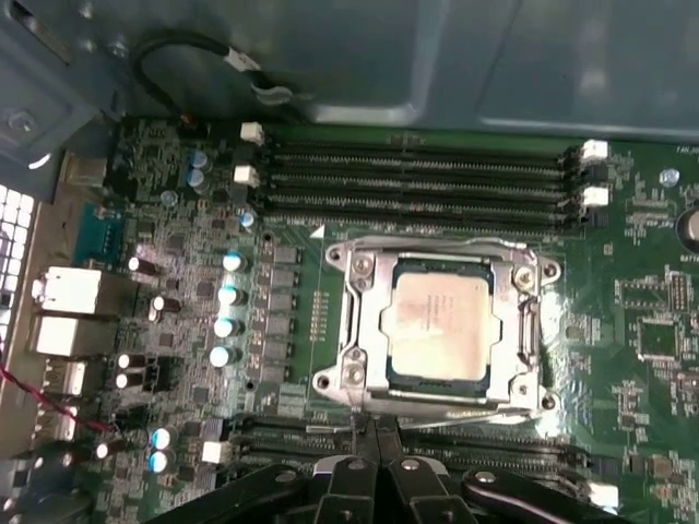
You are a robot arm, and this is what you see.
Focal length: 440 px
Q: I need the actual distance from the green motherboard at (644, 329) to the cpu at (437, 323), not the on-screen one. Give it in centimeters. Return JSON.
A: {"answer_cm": 8.9}
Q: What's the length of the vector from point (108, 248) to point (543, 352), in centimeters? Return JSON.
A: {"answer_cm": 19.8}
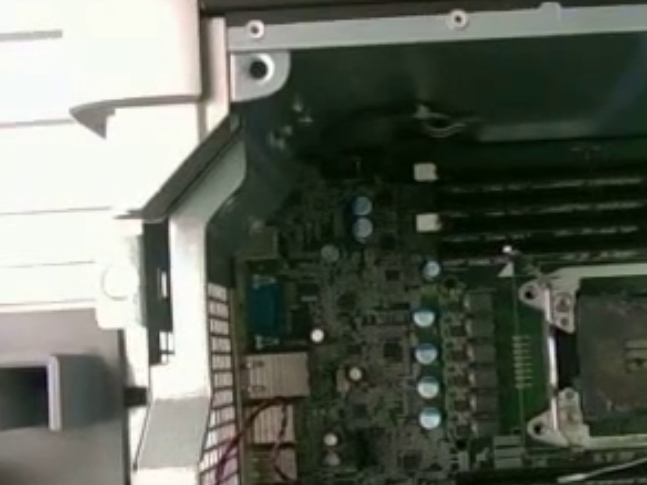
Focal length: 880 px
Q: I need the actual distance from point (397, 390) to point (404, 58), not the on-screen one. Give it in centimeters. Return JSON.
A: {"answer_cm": 15.9}
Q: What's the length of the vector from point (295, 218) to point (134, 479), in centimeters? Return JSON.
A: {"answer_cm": 17.4}
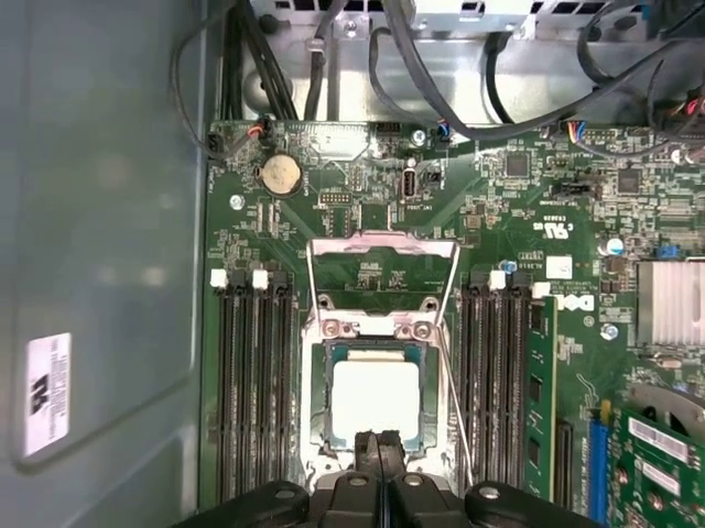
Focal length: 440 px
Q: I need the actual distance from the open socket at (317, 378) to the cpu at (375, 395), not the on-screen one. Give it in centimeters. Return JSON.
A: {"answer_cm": 3.1}
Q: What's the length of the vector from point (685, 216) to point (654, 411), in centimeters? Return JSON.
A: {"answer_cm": 10.7}
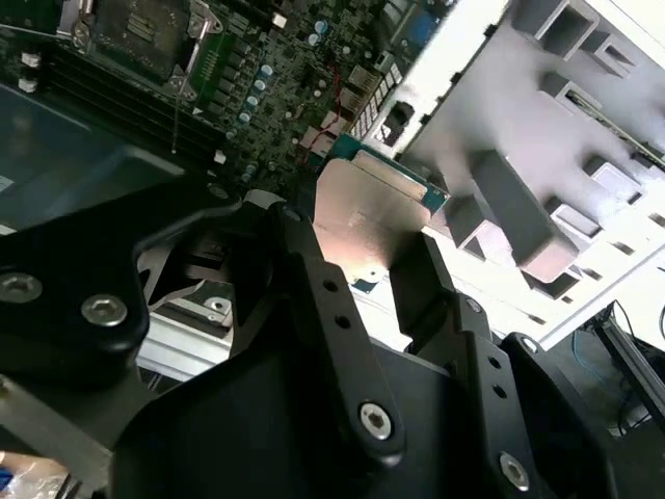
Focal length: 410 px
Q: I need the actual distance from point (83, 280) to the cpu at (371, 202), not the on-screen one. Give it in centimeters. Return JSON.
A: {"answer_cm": 9.7}
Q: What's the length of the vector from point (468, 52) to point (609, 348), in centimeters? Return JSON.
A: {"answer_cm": 110.3}
